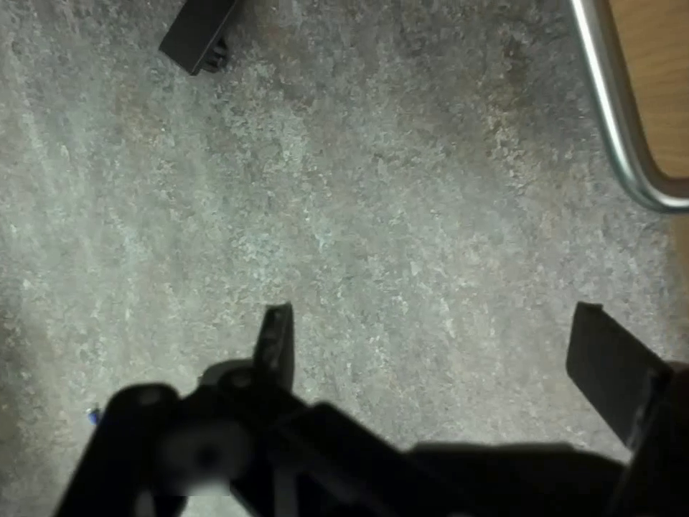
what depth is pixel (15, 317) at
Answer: Its depth is about 106.8 cm.
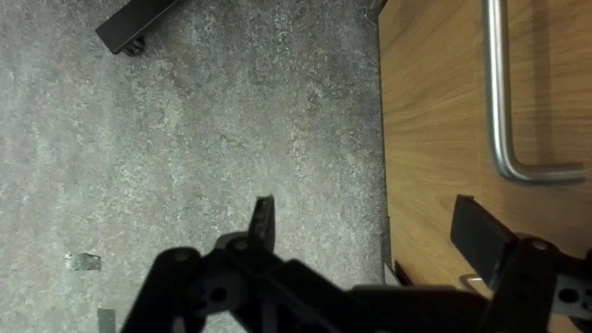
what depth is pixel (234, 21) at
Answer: Its depth is about 85.2 cm.
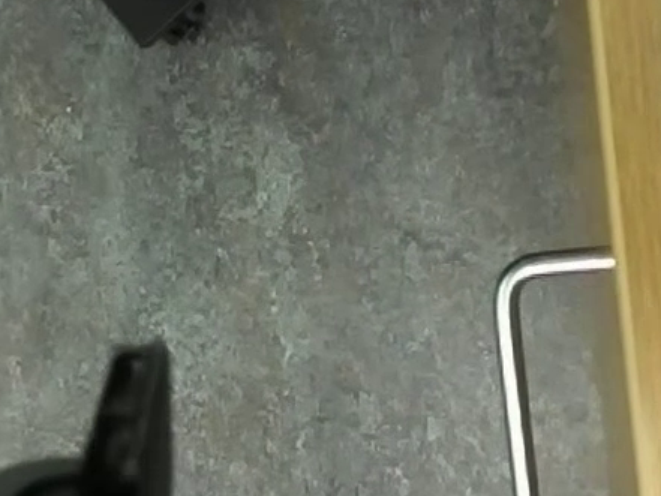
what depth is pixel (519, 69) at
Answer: Its depth is about 106.2 cm.
